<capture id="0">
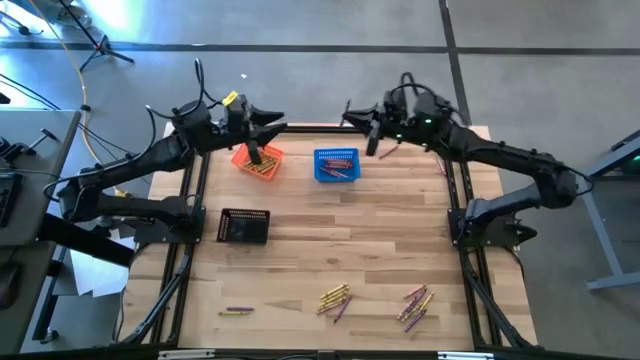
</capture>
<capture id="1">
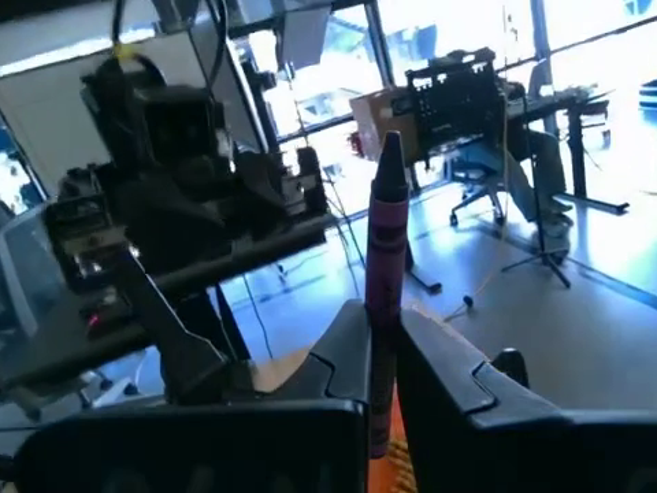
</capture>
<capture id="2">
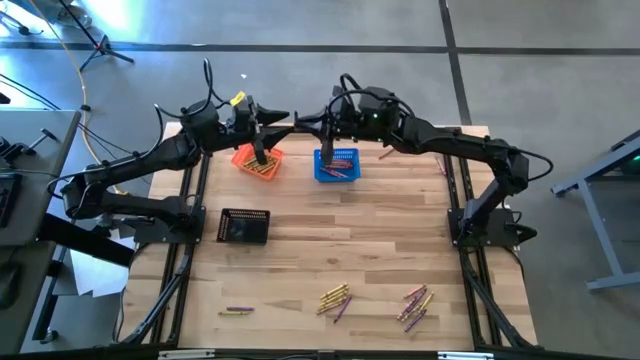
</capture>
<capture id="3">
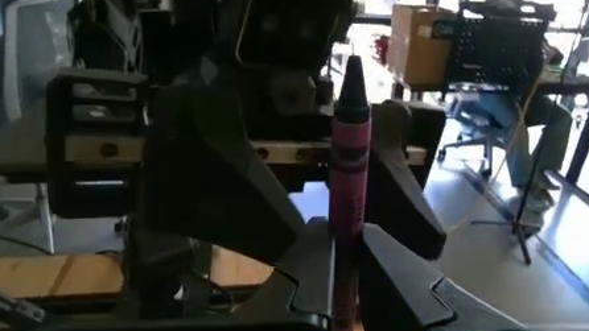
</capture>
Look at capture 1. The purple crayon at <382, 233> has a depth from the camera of 0.3 ft.
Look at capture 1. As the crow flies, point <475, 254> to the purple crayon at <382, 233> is 9.5 ft.
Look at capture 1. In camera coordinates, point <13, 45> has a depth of 9.5 ft.
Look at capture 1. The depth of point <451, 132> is 7.4 ft.
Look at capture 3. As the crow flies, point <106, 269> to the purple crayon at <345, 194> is 2.3 ft.
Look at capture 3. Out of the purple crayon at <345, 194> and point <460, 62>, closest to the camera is the purple crayon at <345, 194>.
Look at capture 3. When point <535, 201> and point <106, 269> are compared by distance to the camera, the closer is point <106, 269>.
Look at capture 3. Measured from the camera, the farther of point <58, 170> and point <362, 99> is point <58, 170>.
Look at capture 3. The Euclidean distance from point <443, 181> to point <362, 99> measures 9.9 ft.
